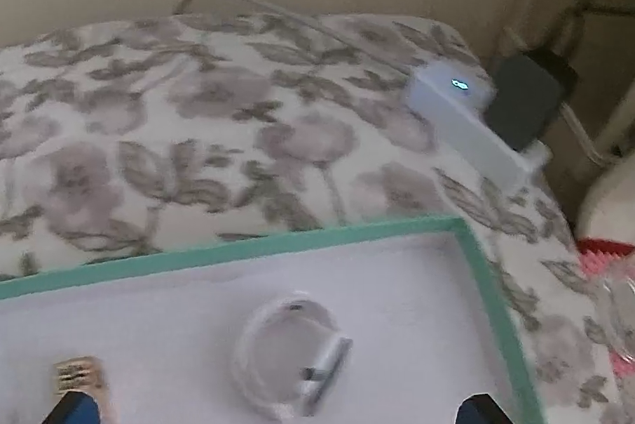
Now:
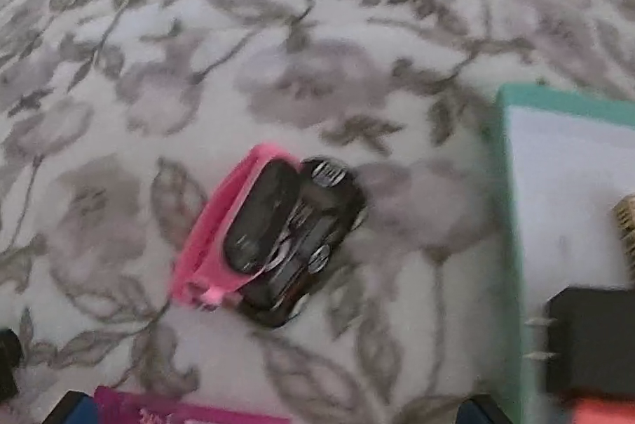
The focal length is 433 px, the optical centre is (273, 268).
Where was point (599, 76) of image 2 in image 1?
[105, 218]
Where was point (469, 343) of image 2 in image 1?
out of view
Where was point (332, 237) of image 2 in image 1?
out of view
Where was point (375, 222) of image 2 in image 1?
out of view
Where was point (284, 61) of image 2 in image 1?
out of view
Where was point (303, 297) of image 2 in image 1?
out of view
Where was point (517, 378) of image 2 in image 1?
out of view
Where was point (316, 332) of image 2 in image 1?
out of view
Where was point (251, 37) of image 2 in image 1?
out of view
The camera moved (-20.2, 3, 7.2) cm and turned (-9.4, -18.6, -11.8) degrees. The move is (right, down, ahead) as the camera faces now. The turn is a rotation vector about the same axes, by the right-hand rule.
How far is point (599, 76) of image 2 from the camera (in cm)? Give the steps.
In image 1: (105, 218)
Lens distortion: too large to triangulate
Estimated depth ≈ 18.3 cm
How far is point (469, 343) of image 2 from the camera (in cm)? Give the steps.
In image 1: out of view, so can't triangulate
Estimated depth ≈ 15.4 cm
